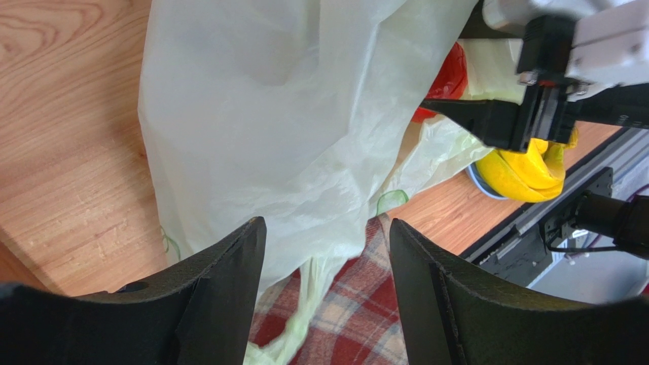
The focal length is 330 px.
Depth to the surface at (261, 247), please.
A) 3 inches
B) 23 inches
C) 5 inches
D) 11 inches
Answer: C)
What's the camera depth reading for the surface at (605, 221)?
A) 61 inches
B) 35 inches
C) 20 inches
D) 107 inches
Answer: C)
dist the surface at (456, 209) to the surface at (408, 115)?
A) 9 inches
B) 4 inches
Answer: A)
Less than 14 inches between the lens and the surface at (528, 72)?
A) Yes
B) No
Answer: A)
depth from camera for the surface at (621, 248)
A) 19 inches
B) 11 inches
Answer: A)
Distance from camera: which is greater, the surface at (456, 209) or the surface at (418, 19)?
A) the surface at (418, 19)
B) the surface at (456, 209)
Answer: B)
